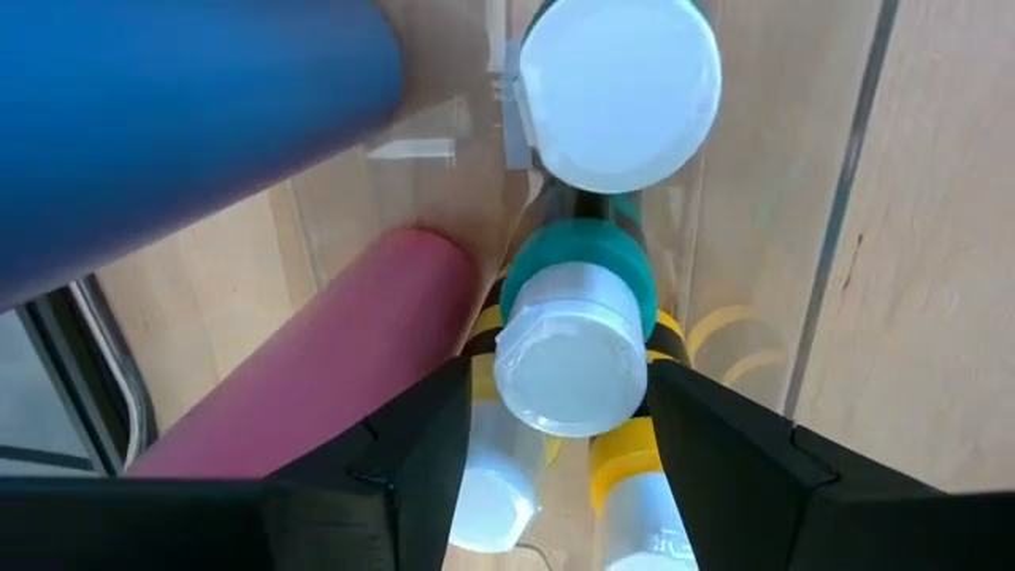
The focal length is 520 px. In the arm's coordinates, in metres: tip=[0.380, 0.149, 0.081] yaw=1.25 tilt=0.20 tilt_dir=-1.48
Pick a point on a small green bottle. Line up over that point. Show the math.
Small green bottle: pixel (573, 270)
Where the gripper would land: (559, 380)
Offset right in the image ~ 0.002 m
Offset up in the image ~ 0.028 m
Image right, in the arm's axes = (cos(yaw), sin(yaw)) = (cos(1.25), sin(1.25)) = (0.315, 0.949)
Image up, in the arm's axes = (-sin(yaw), cos(yaw)) = (-0.949, 0.315)
Move = offset right * image right + offset up * image up = 0.002 * (0.315, 0.949) + 0.028 * (-0.949, 0.315) = (-0.026, 0.011) m
Target = tip + move = (0.380, 0.149) + (-0.026, 0.011) = (0.354, 0.160) m
Distance to move = sqrt((-0.026)**2 + 0.011**2) = 0.028 m
Lined up before moving (within 0.02 m)? 0.028 >= 0.02, so no
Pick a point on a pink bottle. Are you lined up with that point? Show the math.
Pink bottle: pixel (317, 398)
Where the gripper would land: (559, 380)
Offset right in the image ~ -0.049 m
Offset up in the image ~ -0.001 m
Image right, in the arm's axes = (cos(yaw), sin(yaw)) = (cos(1.25), sin(1.25)) = (0.315, 0.949)
Image up, in the arm's axes = (-sin(yaw), cos(yaw)) = (-0.949, 0.315)
Move = offset right * image right + offset up * image up = -0.049 * (0.315, 0.949) + (-0.001) * (-0.949, 0.315) = (-0.014, -0.047) m
Target = tip + move = (0.380, 0.149) + (-0.014, -0.047) = (0.366, 0.102) m
Distance to move = sqrt((-0.014)**2 + (-0.047)**2) = 0.049 m
Lined up (within 0.02 m)? 0.049 >= 0.02, so no
